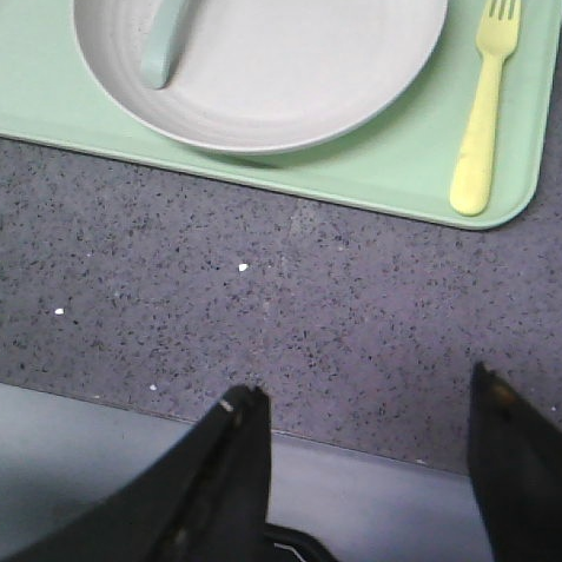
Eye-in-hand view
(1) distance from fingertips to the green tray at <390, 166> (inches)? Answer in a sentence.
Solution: Distance from the claw tips to the green tray at <390, 166> is estimated at 9.6 in.
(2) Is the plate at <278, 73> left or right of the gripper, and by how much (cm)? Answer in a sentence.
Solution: The side-to-side move that centers the gripper on the plate at <278, 73> is 5.3 cm left.
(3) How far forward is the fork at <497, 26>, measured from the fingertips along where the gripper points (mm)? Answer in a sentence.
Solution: The forward offset of the fork at <497, 26> from the gripper's fingertips along the approach axis is 303 mm.
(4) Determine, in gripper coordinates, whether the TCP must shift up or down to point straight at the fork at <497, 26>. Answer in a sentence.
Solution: In the tool frame, the vertical direction toward the fork at <497, 26> is up.
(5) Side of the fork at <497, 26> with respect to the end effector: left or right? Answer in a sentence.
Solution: For alignment with the fork at <497, 26>, the direction of travel is right.
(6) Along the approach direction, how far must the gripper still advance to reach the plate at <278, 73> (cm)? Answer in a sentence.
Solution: In the pointing direction, the distance still to close between the jaws and the plate at <278, 73> is 28.4 cm.
